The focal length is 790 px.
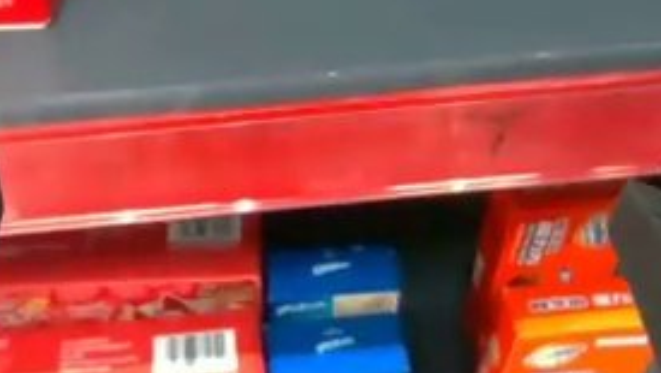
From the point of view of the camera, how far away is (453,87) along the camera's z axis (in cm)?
30.9

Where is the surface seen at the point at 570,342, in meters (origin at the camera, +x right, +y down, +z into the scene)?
(0.164, 0.108, 0.552)

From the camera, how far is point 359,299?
0.576 metres

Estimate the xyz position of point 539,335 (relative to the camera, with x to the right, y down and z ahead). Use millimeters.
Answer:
(141, 102, 543)

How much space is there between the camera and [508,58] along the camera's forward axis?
12.60 inches

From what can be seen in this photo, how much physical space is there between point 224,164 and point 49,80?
0.256 feet

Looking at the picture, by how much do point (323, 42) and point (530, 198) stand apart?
290 mm

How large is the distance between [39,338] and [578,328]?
0.369 m

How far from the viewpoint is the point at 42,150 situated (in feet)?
0.949

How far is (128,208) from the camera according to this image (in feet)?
1.004

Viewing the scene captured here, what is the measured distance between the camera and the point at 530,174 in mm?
328

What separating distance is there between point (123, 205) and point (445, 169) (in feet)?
0.422

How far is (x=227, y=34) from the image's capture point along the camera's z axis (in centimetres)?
32.6

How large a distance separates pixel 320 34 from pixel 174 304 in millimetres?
283

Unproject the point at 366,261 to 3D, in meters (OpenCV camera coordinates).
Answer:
(0.026, 0.056, 0.591)

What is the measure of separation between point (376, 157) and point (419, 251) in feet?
1.435

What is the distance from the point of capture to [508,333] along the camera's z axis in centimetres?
55.9

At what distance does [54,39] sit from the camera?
322 mm
